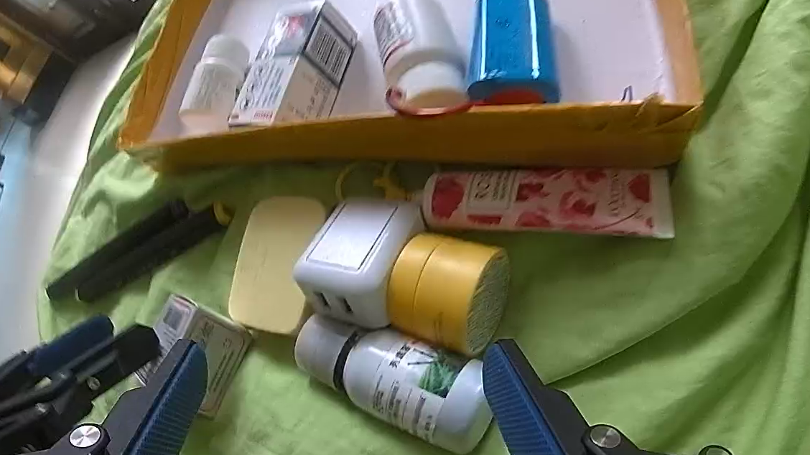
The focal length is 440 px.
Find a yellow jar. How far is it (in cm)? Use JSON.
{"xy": [449, 290], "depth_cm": 13.9}
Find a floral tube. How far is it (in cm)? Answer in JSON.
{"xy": [546, 200], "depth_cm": 14.3}
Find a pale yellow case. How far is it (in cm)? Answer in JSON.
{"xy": [269, 265], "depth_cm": 19.6}
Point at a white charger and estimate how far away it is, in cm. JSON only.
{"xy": [359, 261], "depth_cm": 15.5}
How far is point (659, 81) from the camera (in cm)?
13.7
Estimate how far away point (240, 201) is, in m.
0.25
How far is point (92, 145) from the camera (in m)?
0.37
